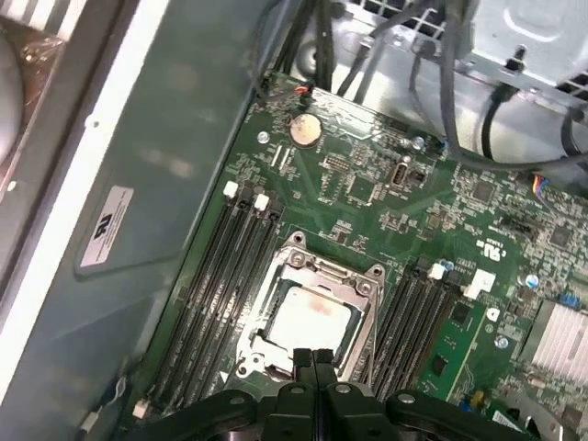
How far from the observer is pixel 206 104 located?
164mm

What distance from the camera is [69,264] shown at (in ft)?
0.374

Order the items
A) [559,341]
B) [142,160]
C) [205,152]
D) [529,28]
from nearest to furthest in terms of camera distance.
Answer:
[142,160] → [529,28] → [205,152] → [559,341]

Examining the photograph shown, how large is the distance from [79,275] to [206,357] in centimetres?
13.6

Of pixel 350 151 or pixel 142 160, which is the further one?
pixel 350 151

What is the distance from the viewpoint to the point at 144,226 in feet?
0.526

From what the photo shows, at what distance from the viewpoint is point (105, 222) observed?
125 mm

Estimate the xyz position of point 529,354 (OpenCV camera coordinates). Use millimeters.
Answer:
(150, 82, 227)

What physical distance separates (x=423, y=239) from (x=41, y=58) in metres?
0.289

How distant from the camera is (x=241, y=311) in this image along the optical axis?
9.30 inches

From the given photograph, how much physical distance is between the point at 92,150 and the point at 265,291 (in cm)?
16.2

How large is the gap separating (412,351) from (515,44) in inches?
7.00

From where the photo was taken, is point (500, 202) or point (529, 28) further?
point (500, 202)

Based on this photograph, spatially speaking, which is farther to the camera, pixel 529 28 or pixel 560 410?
pixel 560 410

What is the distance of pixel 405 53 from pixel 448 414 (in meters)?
0.231

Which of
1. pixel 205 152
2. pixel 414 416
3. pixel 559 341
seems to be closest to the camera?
pixel 414 416

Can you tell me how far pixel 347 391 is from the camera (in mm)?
111

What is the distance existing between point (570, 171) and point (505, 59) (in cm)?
13.7

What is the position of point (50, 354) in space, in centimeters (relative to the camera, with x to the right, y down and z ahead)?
(-8.3, 4.5, 12.4)

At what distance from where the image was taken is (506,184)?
23.6 cm

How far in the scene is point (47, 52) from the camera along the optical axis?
251 mm

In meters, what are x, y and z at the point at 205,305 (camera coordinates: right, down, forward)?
(-0.056, 0.052, 0.236)

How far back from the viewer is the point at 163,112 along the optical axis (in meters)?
0.124
